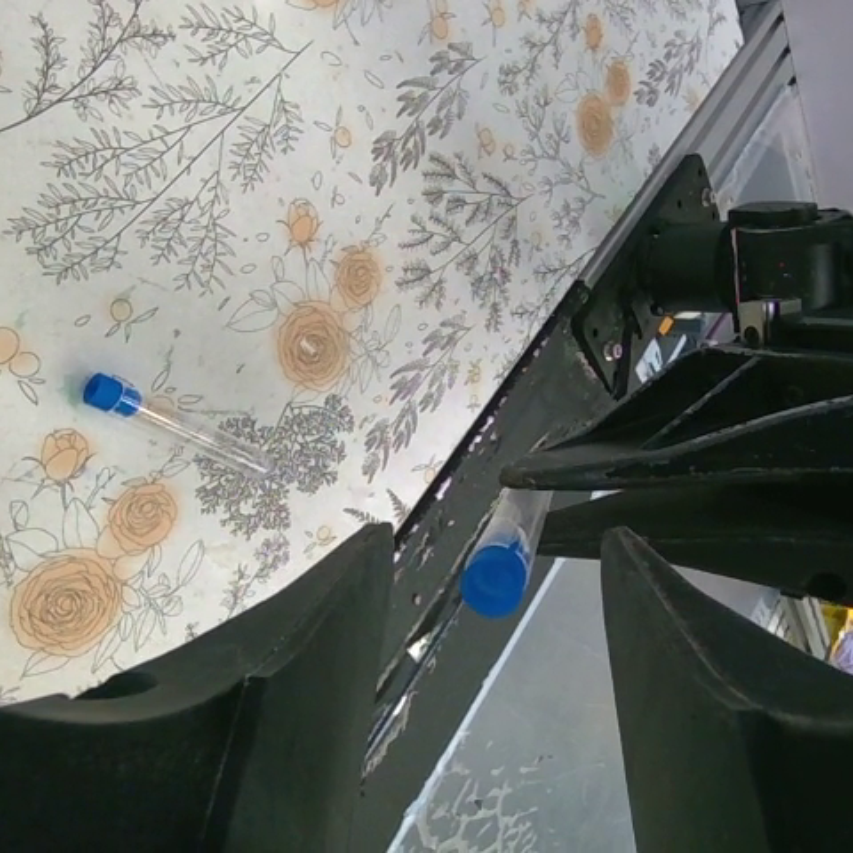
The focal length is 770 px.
To put the blue lid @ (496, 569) on the opposite side of the blue-capped tube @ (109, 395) in the camera's view, should it be moved left or right?
Answer: left
If you cut the photo vertically between the blue lid and the blue-capped tube, would the blue-capped tube be on the left-hand piece?
Answer: yes
Suppose both were swapped for identical balls at the same spots. Which ball would appear larger, the blue lid or the blue-capped tube?
Answer: the blue lid
Which has less clearance from the photo's bottom edge, the blue-capped tube or the blue lid?
Answer: the blue lid
